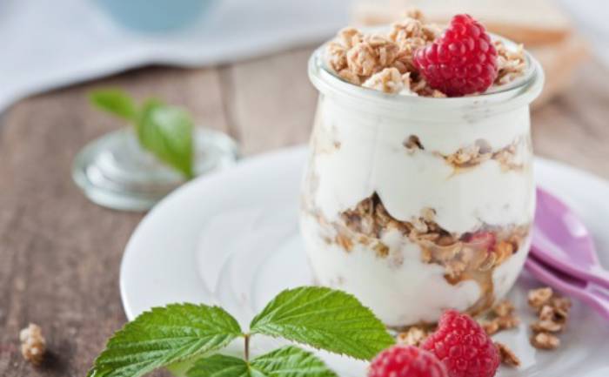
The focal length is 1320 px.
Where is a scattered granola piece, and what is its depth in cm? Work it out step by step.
Position in the image: (548, 317)
Opposite edges: (546, 348), (549, 288)
Size in pixels = √((549 - 546)² + (348 - 288)²) = 60 px
Actual size ≈ 1.7 cm
Distance from the camera = focal length · actual size / size in pixels = 1320 · 1.7 / 60 = 37.4 cm
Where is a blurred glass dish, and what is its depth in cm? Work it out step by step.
Position in the image: (140, 169)
Opposite edges: (74, 179), (237, 151)
Size in pixels = √((237 - 74)² + (179 - 151)²) = 165 px
Actual size ≈ 6.3 cm
Distance from the camera = focal length · actual size / size in pixels = 1320 · 6.3 / 165 = 50.4 cm
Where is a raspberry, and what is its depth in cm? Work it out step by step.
Position in the image: (459, 58)
Opposite edges: (426, 80), (490, 37)
Size in pixels = √((490 - 426)² + (80 - 37)²) = 77 px
Actual size ≈ 2.0 cm
Distance from the camera = focal length · actual size / size in pixels = 1320 · 2.0 / 77 = 34.3 cm
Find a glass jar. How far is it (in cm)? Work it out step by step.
Position in the image: (418, 195)
Opposite edges: (348, 289), (528, 57)
Size in pixels = √((528 - 348)² + (289 - 57)²) = 294 px
Actual size ≈ 7.9 cm
Distance from the camera = focal length · actual size / size in pixels = 1320 · 7.9 / 294 = 35.5 cm
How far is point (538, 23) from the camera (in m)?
0.575
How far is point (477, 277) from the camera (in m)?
0.368
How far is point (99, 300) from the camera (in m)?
0.411
